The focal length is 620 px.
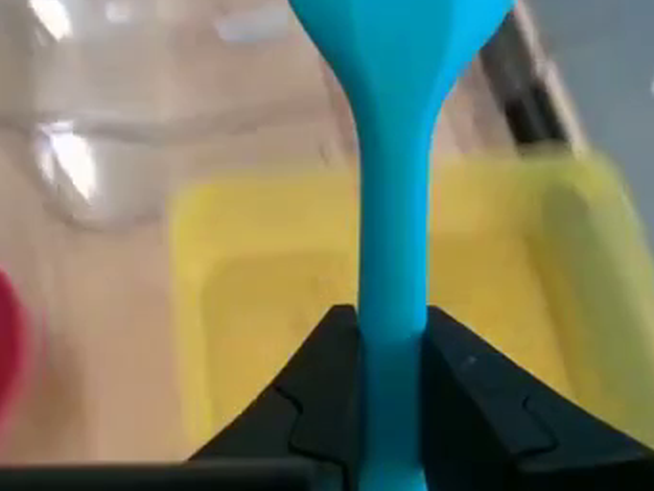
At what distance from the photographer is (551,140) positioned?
331 mm

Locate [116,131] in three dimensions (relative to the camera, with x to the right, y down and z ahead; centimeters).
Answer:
(-10.0, -5.4, 29.5)

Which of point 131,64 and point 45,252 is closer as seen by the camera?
point 45,252

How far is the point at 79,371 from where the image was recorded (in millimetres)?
256

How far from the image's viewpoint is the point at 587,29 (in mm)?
1550

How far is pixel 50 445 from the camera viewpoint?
244 millimetres

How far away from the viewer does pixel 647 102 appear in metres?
1.503

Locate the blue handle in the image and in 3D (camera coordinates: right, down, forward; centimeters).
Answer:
(390, 165), at (0.9, -1.2, 9.2)

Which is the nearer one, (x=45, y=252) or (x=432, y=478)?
(x=432, y=478)

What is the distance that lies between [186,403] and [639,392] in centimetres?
18.4

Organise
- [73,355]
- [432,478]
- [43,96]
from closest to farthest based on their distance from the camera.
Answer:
[432,478]
[73,355]
[43,96]

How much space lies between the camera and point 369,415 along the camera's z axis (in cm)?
9.0

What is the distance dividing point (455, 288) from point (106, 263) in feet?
0.520

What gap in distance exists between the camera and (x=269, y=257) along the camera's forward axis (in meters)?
0.281

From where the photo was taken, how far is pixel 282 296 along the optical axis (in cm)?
27.8

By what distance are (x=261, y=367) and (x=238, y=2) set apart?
19.5 centimetres

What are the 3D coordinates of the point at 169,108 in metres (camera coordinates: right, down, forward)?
(-0.077, -0.067, 0.304)

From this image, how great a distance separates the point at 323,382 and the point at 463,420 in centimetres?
1.7
